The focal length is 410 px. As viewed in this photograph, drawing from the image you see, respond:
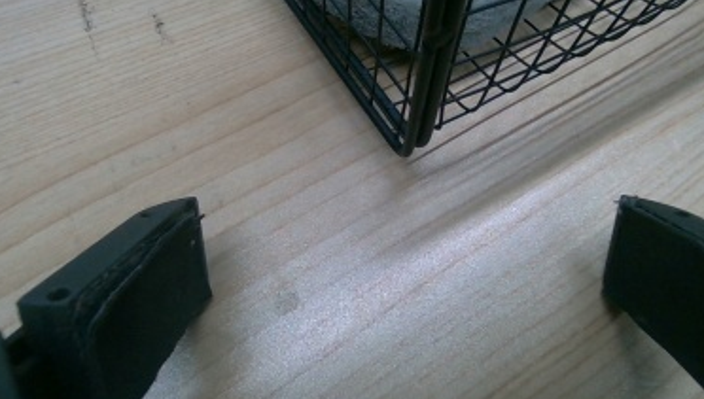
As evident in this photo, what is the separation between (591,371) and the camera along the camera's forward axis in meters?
0.089

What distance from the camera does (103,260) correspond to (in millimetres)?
62

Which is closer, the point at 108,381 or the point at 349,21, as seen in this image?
the point at 108,381

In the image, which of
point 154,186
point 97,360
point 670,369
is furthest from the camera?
point 154,186

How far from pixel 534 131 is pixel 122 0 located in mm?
146

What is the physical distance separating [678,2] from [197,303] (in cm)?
17.6

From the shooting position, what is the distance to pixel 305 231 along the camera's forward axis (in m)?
0.105

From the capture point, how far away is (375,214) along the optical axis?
0.107m

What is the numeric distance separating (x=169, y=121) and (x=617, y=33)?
0.144 metres

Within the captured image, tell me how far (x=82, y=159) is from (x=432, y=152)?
0.098 metres

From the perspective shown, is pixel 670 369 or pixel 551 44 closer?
pixel 670 369

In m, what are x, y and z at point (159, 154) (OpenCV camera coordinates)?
(-0.054, -0.013, 0.116)

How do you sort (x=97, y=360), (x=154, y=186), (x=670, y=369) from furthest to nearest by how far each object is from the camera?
(x=154, y=186) > (x=670, y=369) > (x=97, y=360)

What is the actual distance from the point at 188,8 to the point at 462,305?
132 mm

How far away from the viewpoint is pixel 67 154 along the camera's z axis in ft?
0.384

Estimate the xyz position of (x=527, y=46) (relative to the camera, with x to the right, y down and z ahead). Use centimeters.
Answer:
(5.7, -5.0, 13.0)

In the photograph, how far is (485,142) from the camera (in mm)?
115

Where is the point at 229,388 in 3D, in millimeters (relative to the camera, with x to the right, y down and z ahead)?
(-26, 41, 90)

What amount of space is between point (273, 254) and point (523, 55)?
0.328 ft

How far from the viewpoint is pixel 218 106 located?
12.3 centimetres

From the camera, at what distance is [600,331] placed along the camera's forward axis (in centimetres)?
9.3

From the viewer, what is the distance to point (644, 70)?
0.412 feet

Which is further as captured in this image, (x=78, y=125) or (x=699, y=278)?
(x=78, y=125)
